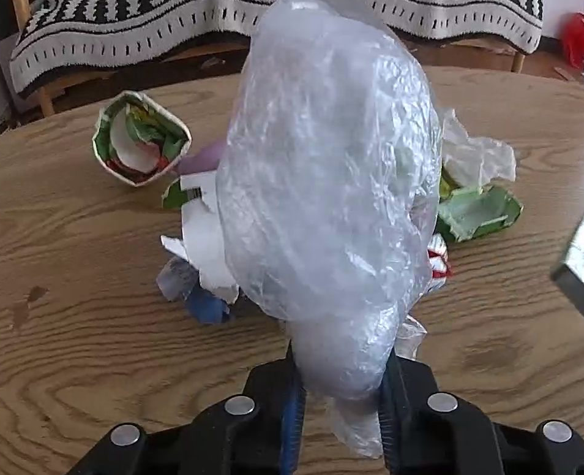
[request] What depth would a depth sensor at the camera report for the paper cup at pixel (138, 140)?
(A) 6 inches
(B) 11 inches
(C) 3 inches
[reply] (B) 11 inches
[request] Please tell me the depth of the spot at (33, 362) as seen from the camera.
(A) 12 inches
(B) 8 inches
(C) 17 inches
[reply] (B) 8 inches
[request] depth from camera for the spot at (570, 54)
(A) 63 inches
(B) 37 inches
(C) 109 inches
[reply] (A) 63 inches
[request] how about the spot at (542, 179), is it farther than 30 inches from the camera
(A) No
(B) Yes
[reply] (A) No
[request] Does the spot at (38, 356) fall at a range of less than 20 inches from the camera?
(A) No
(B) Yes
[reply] (B) Yes
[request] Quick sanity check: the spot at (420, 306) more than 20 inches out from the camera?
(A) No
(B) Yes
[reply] (A) No
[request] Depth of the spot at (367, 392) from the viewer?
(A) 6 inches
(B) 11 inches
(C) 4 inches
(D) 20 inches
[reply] (C) 4 inches
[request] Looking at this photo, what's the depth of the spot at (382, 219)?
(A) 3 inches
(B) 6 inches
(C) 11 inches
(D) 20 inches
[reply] (A) 3 inches
